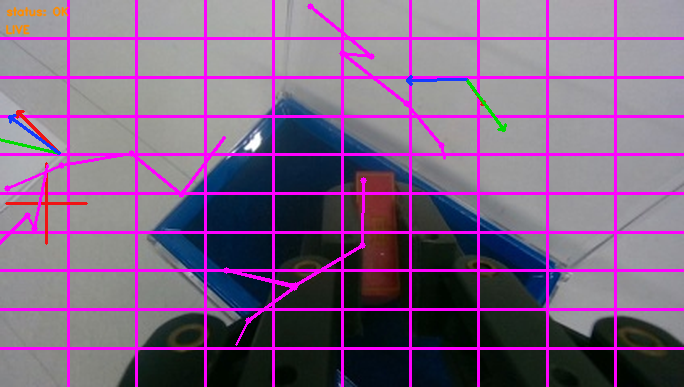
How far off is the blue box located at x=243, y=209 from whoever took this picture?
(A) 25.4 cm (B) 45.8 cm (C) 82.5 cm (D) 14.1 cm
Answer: D
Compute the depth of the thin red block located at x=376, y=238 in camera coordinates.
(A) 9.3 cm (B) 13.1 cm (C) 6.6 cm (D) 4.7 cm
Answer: A
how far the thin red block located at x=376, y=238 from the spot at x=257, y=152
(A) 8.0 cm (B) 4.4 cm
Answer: A
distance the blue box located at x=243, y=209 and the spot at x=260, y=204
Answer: 0.7 cm
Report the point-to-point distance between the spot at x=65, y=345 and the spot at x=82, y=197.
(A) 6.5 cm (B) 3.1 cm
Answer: A
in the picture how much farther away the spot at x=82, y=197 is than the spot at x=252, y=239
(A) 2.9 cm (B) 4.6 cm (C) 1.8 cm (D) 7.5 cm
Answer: A
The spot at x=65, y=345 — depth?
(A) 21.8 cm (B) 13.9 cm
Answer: B
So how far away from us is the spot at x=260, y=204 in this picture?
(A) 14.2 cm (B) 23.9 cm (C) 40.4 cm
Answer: A
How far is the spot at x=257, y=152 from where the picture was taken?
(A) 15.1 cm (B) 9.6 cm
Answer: A
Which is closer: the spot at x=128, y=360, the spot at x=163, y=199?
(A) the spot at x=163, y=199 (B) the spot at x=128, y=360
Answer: B
